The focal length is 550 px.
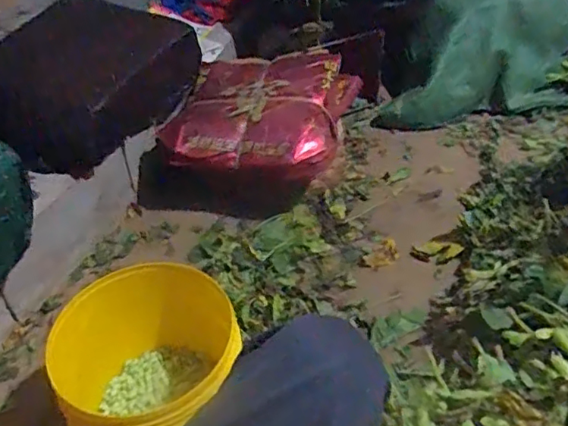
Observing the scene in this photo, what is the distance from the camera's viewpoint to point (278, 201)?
4.164ft

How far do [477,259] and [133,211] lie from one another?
2.461 ft

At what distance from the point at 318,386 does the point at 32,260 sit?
3.046 feet

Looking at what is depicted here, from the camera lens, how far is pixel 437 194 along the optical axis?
4.354ft

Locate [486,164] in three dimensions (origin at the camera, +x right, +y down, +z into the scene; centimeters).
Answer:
(51.5, -12.5, 142.3)

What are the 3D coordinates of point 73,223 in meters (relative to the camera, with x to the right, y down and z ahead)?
(-0.460, 0.024, 1.200)

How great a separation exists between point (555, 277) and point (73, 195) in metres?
0.929

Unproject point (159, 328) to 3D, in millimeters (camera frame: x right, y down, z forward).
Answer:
(-212, 197, 942)

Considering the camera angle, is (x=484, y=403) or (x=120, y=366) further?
(x=120, y=366)

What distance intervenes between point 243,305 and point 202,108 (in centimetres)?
47.3

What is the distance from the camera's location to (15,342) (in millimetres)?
1083

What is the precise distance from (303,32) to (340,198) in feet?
1.991

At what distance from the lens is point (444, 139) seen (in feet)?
4.783

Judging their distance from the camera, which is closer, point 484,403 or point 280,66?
point 484,403

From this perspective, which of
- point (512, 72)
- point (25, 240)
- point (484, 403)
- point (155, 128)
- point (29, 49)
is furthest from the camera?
point (512, 72)

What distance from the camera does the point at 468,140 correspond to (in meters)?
1.465

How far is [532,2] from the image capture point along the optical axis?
1.480 meters

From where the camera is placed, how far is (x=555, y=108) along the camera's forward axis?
1.564 metres

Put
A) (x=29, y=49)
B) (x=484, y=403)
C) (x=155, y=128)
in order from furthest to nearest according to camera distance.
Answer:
(x=155, y=128)
(x=29, y=49)
(x=484, y=403)

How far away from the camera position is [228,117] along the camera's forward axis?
1.222 metres

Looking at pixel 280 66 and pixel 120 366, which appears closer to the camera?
pixel 120 366

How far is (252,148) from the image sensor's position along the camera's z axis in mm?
1168

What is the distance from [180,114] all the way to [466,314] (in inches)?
29.64
